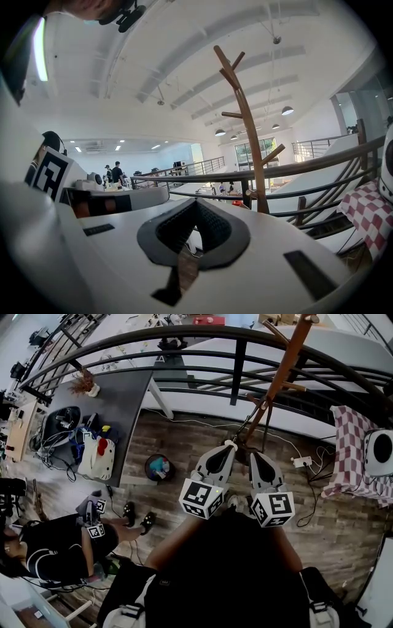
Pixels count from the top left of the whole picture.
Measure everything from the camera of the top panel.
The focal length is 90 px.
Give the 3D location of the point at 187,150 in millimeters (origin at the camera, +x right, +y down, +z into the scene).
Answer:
(-597, -264, 5797)

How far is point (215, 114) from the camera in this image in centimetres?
468.1

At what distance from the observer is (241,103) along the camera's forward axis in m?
0.280

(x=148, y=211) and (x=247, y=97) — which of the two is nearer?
(x=148, y=211)

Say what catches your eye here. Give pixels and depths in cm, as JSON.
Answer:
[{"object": "coat rack", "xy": [248, 126], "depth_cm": 27.2}]

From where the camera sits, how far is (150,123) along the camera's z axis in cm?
369.3

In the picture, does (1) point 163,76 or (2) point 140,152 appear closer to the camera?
(1) point 163,76

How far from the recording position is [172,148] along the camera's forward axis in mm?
5798

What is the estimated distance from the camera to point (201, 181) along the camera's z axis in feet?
3.105

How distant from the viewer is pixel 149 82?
2.137 m

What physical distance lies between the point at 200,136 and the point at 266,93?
4.107 metres

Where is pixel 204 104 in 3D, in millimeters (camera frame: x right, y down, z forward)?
(333, -2343, 4078)

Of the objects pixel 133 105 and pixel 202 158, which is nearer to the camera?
pixel 133 105

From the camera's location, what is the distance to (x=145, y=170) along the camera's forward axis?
5.253 meters

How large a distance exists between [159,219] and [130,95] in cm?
369.1

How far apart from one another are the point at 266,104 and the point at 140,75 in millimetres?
5420

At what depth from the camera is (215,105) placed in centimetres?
417.6

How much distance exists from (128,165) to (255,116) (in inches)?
329.01
